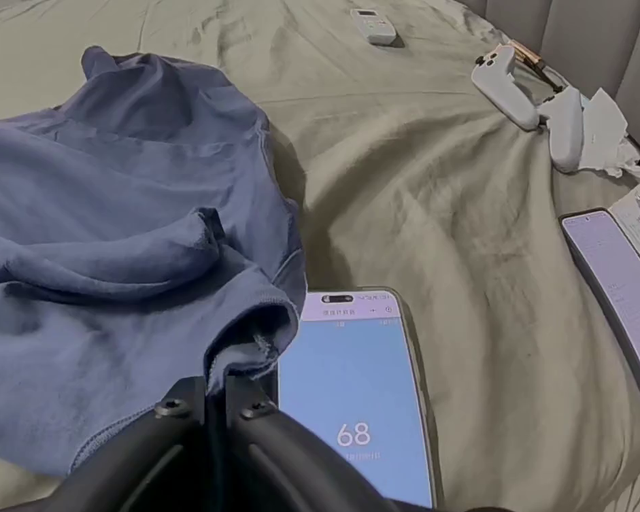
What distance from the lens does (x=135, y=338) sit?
171 mm

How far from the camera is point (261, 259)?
0.666 feet

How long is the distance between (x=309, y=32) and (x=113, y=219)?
400 mm

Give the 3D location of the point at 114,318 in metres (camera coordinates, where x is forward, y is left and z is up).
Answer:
(0.175, 0.102, -0.034)

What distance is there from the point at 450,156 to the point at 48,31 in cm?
65.4

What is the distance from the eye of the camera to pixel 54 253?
17.3 cm

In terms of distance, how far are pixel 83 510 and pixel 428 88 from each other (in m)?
0.450

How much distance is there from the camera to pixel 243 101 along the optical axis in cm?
28.6

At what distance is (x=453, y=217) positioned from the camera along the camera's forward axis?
271 mm

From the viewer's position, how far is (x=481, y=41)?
0.535 meters

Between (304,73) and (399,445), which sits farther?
(304,73)

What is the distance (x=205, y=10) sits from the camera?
1.714ft

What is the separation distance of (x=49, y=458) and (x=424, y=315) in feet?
0.670

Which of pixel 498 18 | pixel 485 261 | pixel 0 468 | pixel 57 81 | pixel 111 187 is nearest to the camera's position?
pixel 0 468

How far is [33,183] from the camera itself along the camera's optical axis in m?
0.218

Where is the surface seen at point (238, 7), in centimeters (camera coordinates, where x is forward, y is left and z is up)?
(54.0, 11.5, 40.9)

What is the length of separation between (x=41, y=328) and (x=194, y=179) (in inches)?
5.41

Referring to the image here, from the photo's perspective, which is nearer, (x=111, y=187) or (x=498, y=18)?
(x=111, y=187)

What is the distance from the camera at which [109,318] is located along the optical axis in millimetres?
174

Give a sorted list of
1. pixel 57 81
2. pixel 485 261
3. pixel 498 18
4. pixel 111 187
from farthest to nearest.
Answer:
pixel 498 18 > pixel 57 81 > pixel 485 261 > pixel 111 187

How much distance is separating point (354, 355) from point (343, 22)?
0.512m

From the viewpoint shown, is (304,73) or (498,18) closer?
(304,73)

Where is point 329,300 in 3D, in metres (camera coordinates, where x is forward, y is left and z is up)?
(0.211, -0.006, -0.024)
